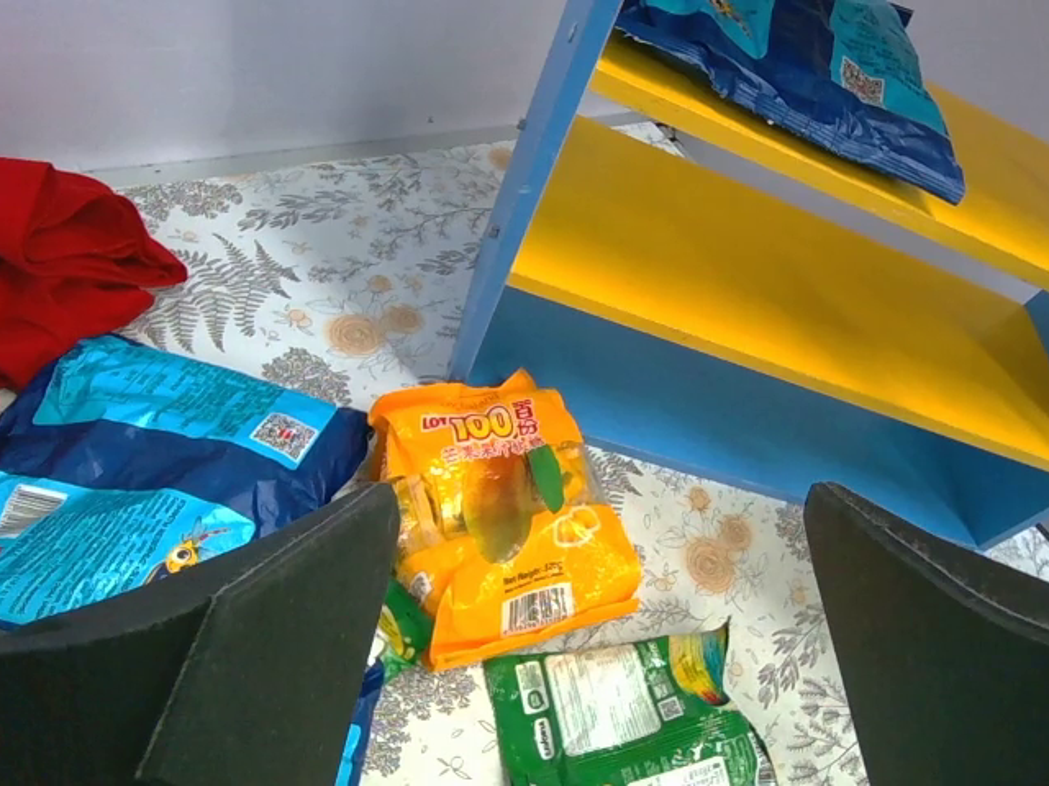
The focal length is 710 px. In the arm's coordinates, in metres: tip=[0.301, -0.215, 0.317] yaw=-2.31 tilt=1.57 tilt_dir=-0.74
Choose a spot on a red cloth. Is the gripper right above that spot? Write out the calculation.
Red cloth: at (40, 254)
Spot straight below the gripper: (383, 780)
Gap right in the picture ≈ -0.246 m
Gap up in the picture ≈ 0.230 m
Picture right, in the arm's axes = (cos(yaw), sin(yaw)) = (cos(-2.31), sin(-2.31)) = (-0.674, -0.739)
Picture up, in the arm's axes = (-sin(yaw), cos(yaw)) = (0.739, -0.674)
Move = gap right · picture right + gap up · picture up = -0.246 · (-0.674, -0.739) + 0.230 · (0.739, -0.674) = (0.336, 0.027) m
New position = tip + move = (0.301, -0.215) + (0.336, 0.027) = (0.637, -0.188) m
Distance to move = √(0.336² + 0.027²) = 0.337 m
Lined up (within 0.02 m)? 0.337 ≥ 0.02, so no
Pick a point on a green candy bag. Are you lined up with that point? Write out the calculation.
Green candy bag: at (618, 716)
Spot straight below the gripper: (383, 780)
Gap right in the picture ≈ 0.124 m
Gap up in the picture ≈ 0.040 m
Picture right, in the arm's axes = (cos(yaw), sin(yaw)) = (cos(-2.31), sin(-2.31)) = (-0.674, -0.739)
Picture up, in the arm's axes = (-sin(yaw), cos(yaw)) = (0.739, -0.674)
Move = gap right · picture right + gap up · picture up = 0.124 · (-0.674, -0.739) + 0.040 · (0.739, -0.674) = (-0.054, -0.119) m
New position = tip + move = (0.301, -0.215) + (-0.054, -0.119) = (0.247, -0.334) m
Distance to move = √((-0.054)² + (-0.119)²) = 0.131 m
Lined up (within 0.02 m)? 0.131 ≥ 0.02, so no
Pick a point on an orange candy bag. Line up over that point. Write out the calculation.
Orange candy bag: at (517, 569)
Spot straight below the gripper: (383, 780)
Gap right in the picture ≈ 0.044 m
Gap up in the picture ≈ 0.100 m
Picture right, in the arm's axes = (cos(yaw), sin(yaw)) = (cos(-2.31), sin(-2.31)) = (-0.674, -0.739)
Picture up, in the arm's axes = (-sin(yaw), cos(yaw)) = (0.739, -0.674)
Move = gap right · picture right + gap up · picture up = 0.044 · (-0.674, -0.739) + 0.100 · (0.739, -0.674) = (0.044, -0.100) m
New position = tip + move = (0.301, -0.215) + (0.044, -0.100) = (0.345, -0.315) m
Distance to move = √(0.044² + (-0.100)²) = 0.109 m
Lined up already (within 0.02 m)? 0.109 ≥ 0.02, so no
